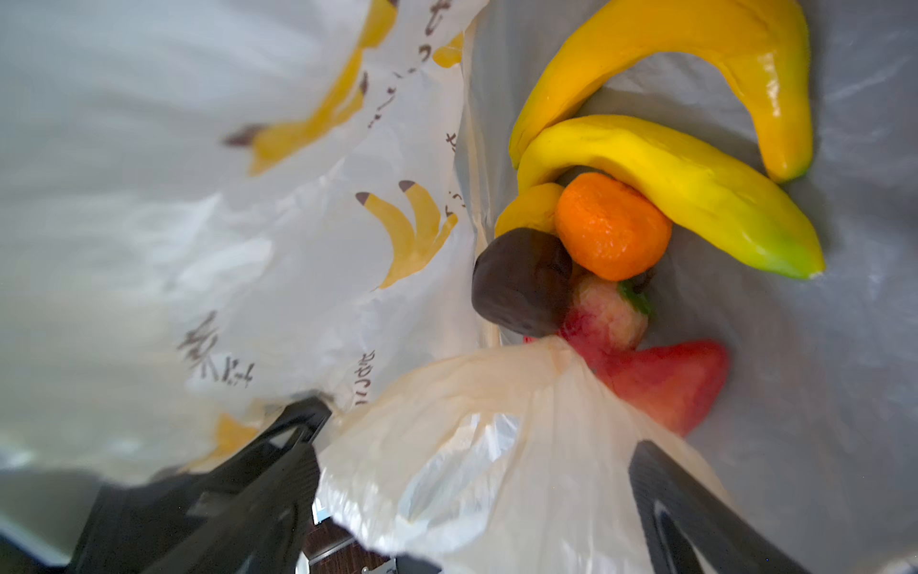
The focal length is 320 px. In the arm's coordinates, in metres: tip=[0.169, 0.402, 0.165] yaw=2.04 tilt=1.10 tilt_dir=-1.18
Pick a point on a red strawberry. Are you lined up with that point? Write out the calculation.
Red strawberry: at (671, 377)
Going straight down, the gripper lands at: (744, 336)
Gap right in the picture ≈ -0.009 m
Gap up in the picture ≈ -0.017 m
Picture right, in the arm's axes = (cos(yaw), sin(yaw)) = (cos(2.04), sin(2.04)) = (-0.452, 0.892)
Picture up, in the arm's axes = (-sin(yaw), cos(yaw)) = (-0.892, -0.452)
Move = gap right × picture right + gap up × picture up = -0.009 × (-0.452, 0.892) + (-0.017) × (-0.892, -0.452) = (0.019, 0.000) m
Target = tip + move = (0.169, 0.402) + (0.019, 0.000) = (0.188, 0.402) m
Length of the move = √(0.019² + 0.000²) = 0.019 m
Lined up (within 0.02 m)? 0.019 < 0.02, so yes
